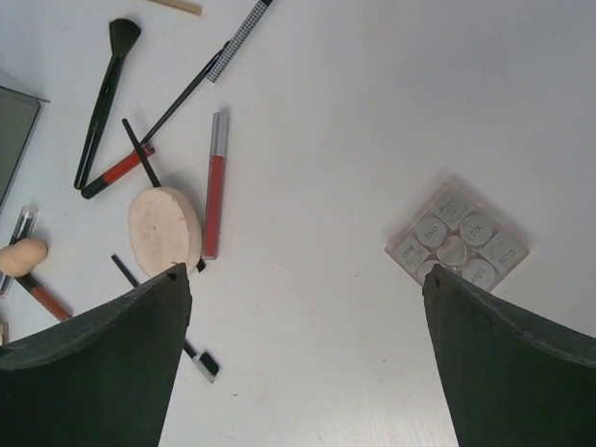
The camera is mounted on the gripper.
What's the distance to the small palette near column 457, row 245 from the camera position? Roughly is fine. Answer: about 27 centimeters
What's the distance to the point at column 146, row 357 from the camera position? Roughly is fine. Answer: about 11 centimeters
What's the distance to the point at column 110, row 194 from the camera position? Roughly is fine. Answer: about 45 centimeters
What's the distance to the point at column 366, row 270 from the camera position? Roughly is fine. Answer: about 31 centimeters
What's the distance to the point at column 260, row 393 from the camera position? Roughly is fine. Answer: about 35 centimeters
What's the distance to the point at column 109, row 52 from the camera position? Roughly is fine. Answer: about 47 centimeters
